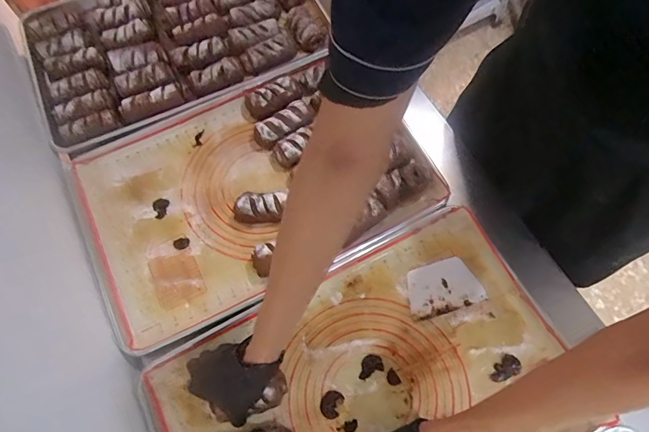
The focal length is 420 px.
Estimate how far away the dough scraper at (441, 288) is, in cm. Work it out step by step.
Edge pixels: (409, 307), (482, 285)
Actual size ~ 12.7 cm
Apparent size = sqrt((482 - 409)**2 + (307 - 285)**2) = 76 px
Depth = focal length * actual size / apparent size = 420 * 12.7 / 76 = 70.2 cm
